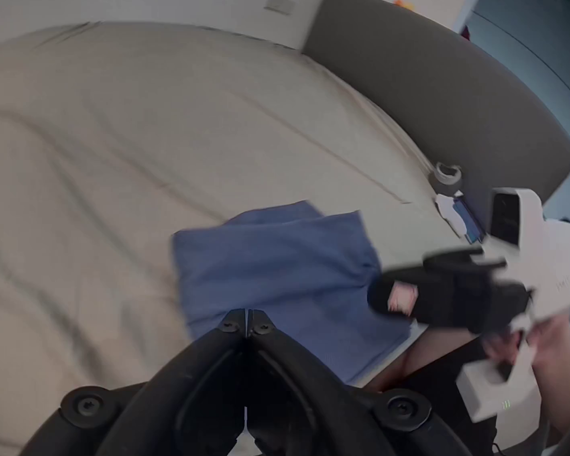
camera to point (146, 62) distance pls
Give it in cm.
39.6cm
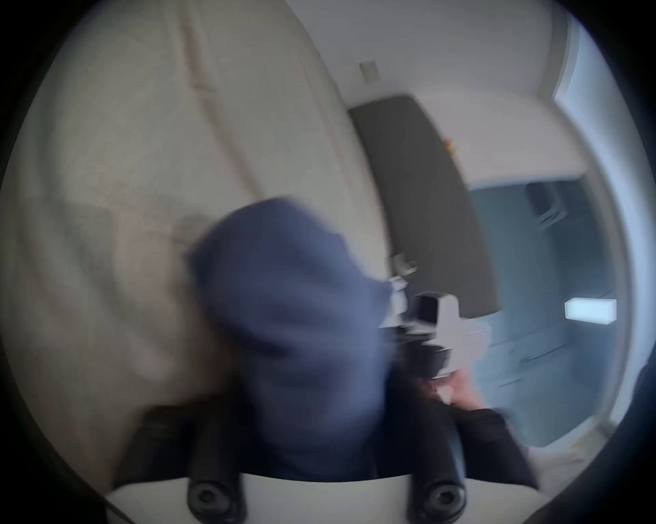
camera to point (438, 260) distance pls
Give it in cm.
77.7cm
